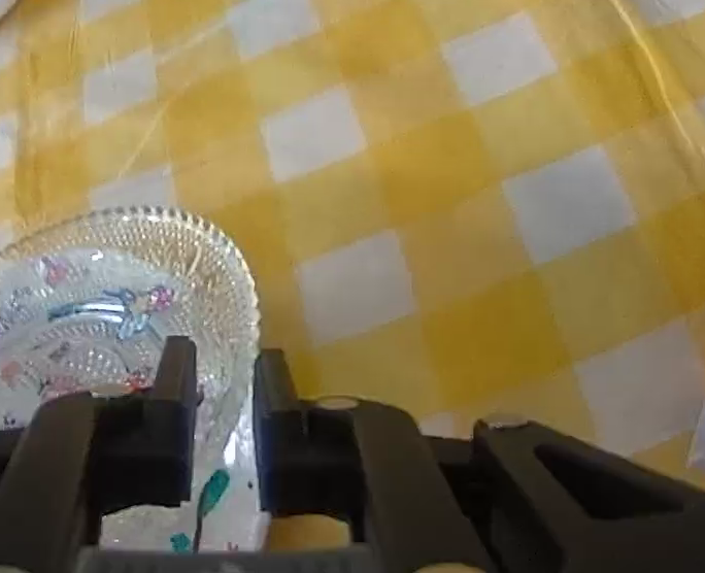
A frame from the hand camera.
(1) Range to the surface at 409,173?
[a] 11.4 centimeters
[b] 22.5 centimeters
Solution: b
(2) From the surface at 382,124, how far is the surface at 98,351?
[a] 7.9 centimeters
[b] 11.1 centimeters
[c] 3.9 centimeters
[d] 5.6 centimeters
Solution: b
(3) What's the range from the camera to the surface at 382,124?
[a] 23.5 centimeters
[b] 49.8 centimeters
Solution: a
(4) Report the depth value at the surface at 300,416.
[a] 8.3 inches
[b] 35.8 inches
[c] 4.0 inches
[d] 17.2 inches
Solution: c
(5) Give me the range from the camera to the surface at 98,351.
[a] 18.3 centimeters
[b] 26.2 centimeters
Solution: a
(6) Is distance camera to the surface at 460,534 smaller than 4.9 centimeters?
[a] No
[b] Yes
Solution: a
